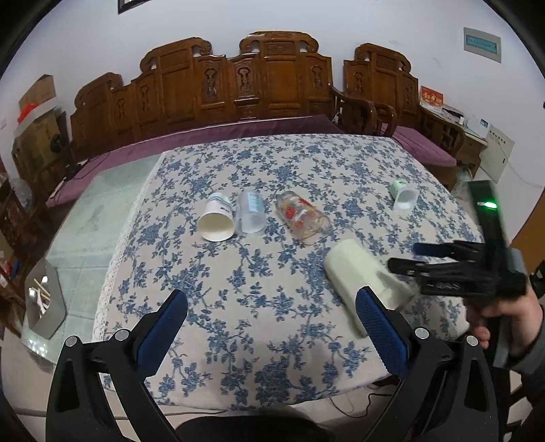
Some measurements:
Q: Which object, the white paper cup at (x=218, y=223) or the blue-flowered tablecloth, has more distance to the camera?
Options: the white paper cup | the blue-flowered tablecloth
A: the white paper cup
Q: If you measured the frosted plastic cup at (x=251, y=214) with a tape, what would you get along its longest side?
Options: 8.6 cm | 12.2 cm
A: 8.6 cm
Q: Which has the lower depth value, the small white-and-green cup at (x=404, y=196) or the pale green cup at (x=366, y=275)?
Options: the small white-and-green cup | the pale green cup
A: the pale green cup
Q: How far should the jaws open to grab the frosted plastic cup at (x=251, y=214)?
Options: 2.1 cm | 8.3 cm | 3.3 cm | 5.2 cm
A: 5.2 cm
